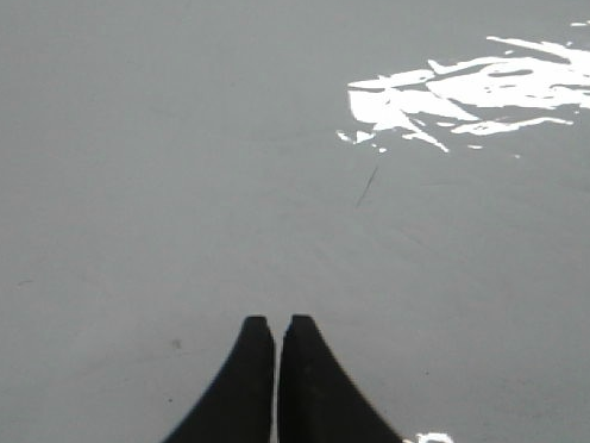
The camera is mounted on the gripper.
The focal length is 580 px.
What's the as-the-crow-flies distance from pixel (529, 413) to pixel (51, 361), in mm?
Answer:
153 mm or so.
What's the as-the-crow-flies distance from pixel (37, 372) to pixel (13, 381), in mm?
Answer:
8 mm or so.
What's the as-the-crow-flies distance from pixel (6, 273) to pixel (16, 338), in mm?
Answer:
24 mm or so.
